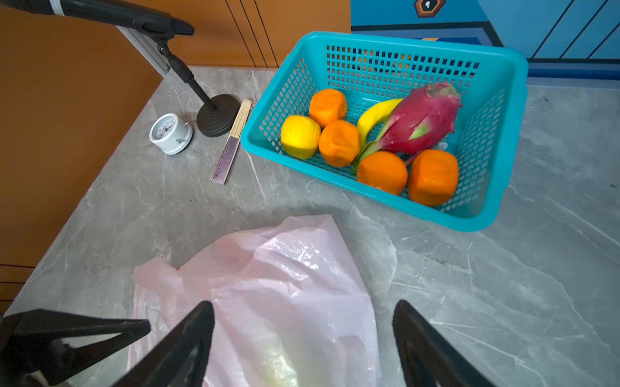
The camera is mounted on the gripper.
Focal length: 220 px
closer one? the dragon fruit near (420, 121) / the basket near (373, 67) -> the dragon fruit
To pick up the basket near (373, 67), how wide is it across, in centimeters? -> approx. 36.2 cm
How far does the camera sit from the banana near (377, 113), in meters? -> approx. 0.395 m
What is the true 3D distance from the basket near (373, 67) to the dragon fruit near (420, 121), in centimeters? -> approx. 15.5 cm
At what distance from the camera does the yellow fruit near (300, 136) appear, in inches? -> approx. 14.7 in
